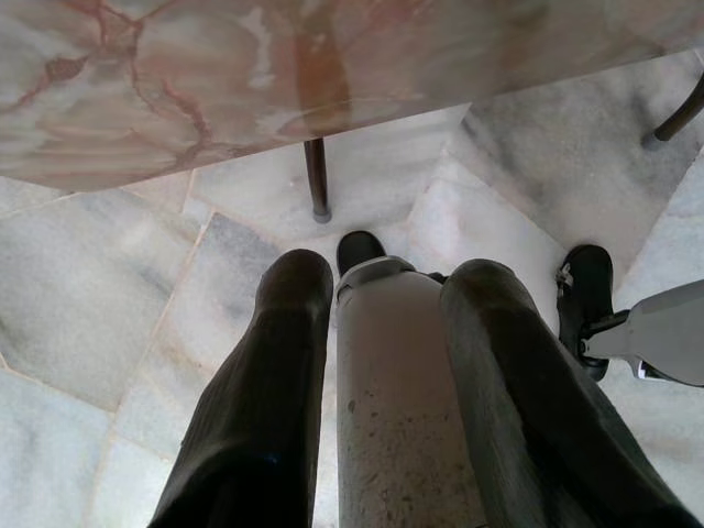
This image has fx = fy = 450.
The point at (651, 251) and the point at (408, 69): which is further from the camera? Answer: point at (651, 251)
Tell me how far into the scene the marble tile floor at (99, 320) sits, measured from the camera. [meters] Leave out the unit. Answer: 0.646
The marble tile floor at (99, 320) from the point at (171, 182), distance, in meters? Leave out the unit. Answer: 0.228
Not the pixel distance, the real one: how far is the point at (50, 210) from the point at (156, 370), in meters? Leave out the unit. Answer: 0.276
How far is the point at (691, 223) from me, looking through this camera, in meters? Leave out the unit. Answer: 0.626
